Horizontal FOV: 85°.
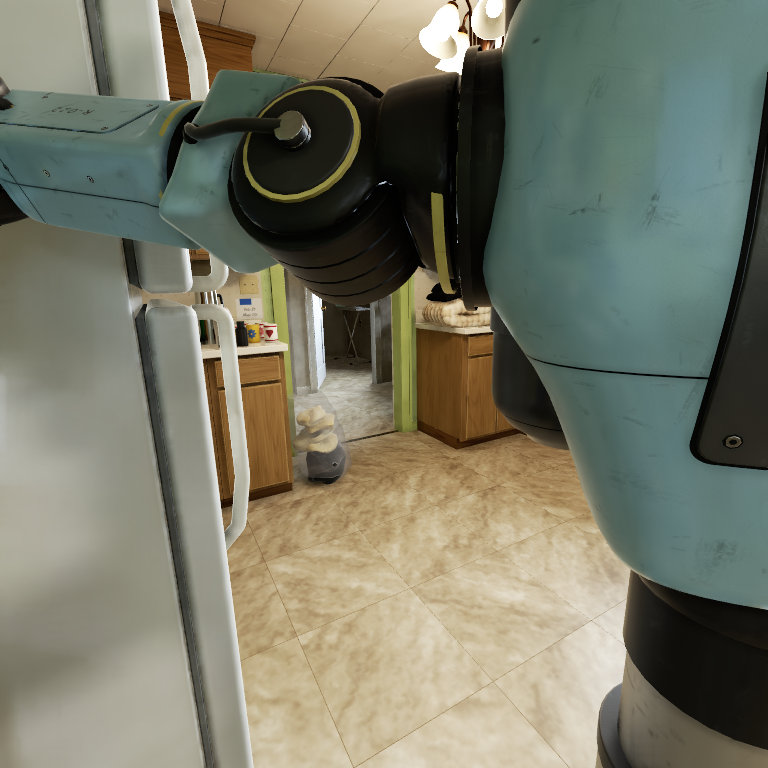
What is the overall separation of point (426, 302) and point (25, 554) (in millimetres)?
3044

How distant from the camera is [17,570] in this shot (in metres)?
0.49

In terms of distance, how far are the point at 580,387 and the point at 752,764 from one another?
24.3cm

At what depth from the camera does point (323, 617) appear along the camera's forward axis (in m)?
1.52

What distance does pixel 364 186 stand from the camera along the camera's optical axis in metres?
0.19

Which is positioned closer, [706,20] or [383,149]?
[706,20]

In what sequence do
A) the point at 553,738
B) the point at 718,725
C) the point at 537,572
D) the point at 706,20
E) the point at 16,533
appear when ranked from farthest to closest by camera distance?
the point at 537,572, the point at 553,738, the point at 16,533, the point at 718,725, the point at 706,20

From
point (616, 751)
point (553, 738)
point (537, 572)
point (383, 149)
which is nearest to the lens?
point (383, 149)

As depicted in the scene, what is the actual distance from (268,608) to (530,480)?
167.6 centimetres

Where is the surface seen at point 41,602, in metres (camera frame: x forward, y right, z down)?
(0.511, -0.423, 0.270)

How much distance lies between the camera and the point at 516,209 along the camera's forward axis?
6.34 inches

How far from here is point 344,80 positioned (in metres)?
0.21

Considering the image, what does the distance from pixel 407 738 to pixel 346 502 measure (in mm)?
1290

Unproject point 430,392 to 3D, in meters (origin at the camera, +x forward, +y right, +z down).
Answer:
(3.251, 0.366, 0.067)

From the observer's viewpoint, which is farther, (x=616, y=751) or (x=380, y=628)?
(x=380, y=628)

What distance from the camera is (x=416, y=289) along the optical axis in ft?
10.64

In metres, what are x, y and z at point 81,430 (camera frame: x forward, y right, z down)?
(0.497, -0.364, 0.056)

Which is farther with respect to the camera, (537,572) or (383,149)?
(537,572)

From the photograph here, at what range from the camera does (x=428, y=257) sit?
0.799 feet

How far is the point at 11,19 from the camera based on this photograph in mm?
405

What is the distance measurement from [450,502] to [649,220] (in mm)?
2306

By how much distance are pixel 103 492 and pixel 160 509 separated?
0.07m

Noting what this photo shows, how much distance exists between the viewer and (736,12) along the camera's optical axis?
0.12m
